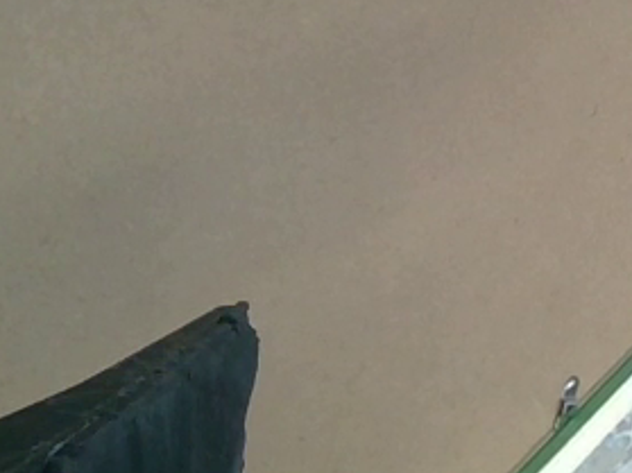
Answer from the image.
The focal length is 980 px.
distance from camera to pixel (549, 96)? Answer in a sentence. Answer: In camera coordinates, pixel (549, 96) has a depth of 13.1in.
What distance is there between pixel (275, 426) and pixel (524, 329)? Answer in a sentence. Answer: In the real scene, pixel (275, 426) and pixel (524, 329) are separated by 4.0in, point to point.
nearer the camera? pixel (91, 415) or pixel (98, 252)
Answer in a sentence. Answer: Looking at pixel (91, 415) and pixel (98, 252), the camera sits closer to pixel (91, 415).
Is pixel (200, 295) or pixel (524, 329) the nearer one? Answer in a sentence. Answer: Comparing how far pixel (200, 295) and pixel (524, 329) are from the camera, the nearer is pixel (200, 295).
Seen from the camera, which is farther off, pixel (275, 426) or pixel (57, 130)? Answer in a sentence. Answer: Ranking pixel (275, 426) and pixel (57, 130) by depth, the farther comes out as pixel (275, 426).
